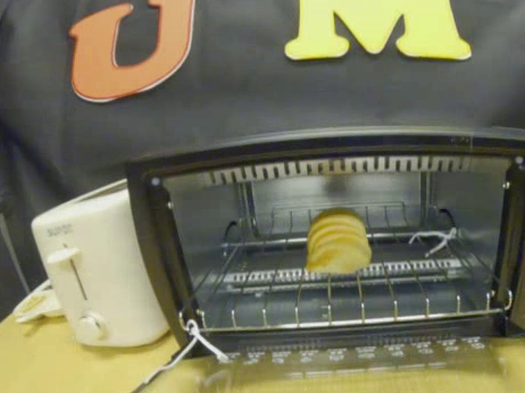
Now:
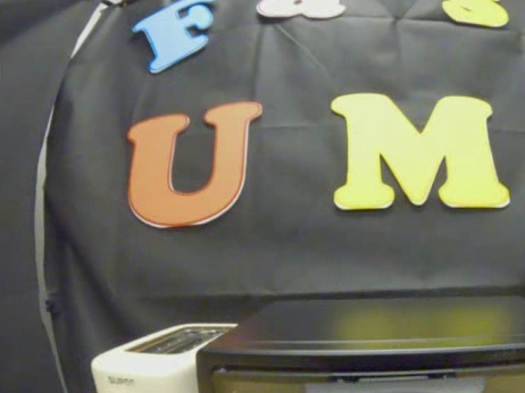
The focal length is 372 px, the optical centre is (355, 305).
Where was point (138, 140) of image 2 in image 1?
[79, 34]
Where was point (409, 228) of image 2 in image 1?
[365, 75]
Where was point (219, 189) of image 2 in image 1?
[165, 56]
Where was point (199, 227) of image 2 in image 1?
[145, 94]
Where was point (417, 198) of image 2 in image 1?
[373, 47]
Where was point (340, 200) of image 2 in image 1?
[291, 51]
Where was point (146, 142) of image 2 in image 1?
[88, 33]
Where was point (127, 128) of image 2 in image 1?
[69, 28]
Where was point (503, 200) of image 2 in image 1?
[465, 53]
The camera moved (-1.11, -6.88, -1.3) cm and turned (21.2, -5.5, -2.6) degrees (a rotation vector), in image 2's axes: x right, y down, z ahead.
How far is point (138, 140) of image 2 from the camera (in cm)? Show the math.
In image 1: (79, 34)
Lens distortion: too large to triangulate
Depth ≈ 67.1 cm
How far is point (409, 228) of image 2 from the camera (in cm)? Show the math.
In image 1: (365, 75)
Lens distortion: too large to triangulate
Depth ≈ 67.4 cm
